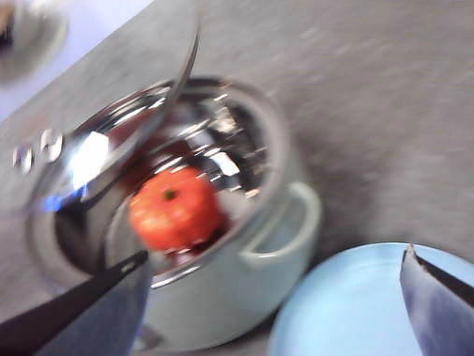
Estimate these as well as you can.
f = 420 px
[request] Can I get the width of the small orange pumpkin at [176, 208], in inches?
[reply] Somewhere near 3.1 in.
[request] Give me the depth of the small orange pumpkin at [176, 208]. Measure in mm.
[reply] The depth is 363 mm.
